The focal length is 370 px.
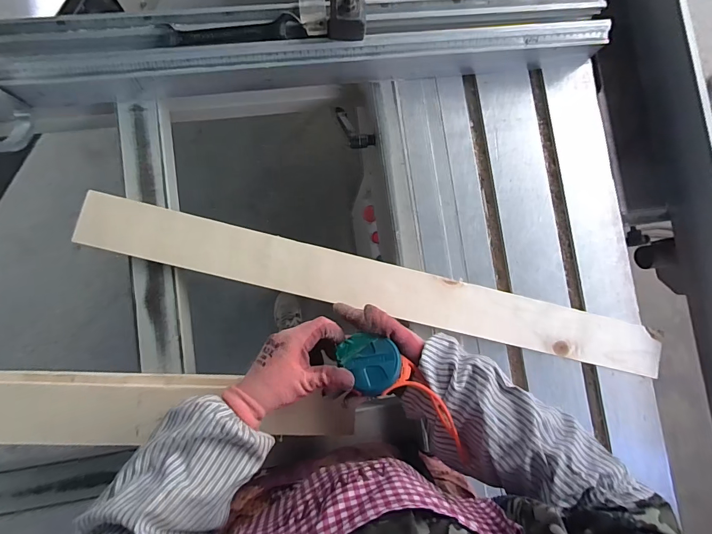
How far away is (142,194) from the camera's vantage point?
50.7 centimetres

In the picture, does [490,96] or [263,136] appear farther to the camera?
[263,136]

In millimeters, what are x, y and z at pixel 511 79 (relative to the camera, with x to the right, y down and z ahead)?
(239, -289, 576)

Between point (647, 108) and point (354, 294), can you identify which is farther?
point (647, 108)

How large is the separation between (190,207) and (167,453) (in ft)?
3.357

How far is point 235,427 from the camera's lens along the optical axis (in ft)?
1.125

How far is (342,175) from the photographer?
4.336 ft

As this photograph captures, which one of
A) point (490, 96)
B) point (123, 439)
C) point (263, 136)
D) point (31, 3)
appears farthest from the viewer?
point (31, 3)

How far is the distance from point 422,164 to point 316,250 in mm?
204

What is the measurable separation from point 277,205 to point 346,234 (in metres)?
0.268

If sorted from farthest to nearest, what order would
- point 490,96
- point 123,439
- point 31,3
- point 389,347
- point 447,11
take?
point 31,3 > point 490,96 > point 447,11 > point 123,439 > point 389,347

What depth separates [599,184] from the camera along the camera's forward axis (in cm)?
56.4

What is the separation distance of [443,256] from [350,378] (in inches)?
9.60

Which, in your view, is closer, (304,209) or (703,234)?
(703,234)

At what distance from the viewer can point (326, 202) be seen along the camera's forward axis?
1.349 metres

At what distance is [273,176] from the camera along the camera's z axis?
132.6 centimetres

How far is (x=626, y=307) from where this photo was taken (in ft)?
1.801

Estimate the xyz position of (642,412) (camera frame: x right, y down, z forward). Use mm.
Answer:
(410, 208, 535)

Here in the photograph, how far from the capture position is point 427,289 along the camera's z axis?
0.518 m

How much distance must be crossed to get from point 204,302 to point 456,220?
3.170ft

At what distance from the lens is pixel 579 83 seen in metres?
0.580

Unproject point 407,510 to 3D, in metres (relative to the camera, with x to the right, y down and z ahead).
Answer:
(0.036, 0.167, 0.257)

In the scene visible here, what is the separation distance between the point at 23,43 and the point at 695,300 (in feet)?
3.126
